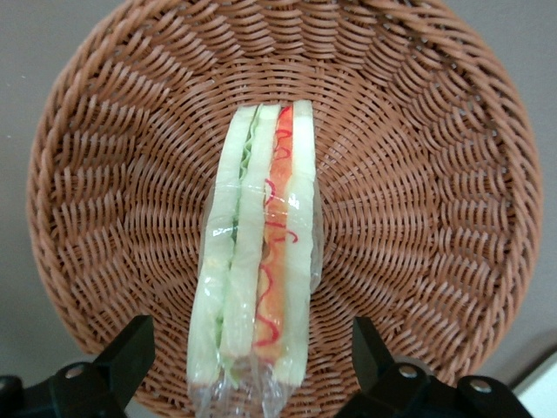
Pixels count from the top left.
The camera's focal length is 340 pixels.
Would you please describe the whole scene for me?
A round woven basket sits on a grey surface, seen from above. Inside it lies a sandwich in clear plastic wrap, with an orange filling and red sauce visible between slices of white bread. Two dark gripper fingers reach in from the bottom of the view.

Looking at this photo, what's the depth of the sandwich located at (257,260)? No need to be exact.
About 15 centimeters.

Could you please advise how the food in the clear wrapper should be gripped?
Gently, without squashing it

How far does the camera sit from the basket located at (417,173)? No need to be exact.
About 22 centimeters.

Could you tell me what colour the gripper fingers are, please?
Black

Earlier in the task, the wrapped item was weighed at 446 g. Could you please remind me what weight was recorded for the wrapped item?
446 g

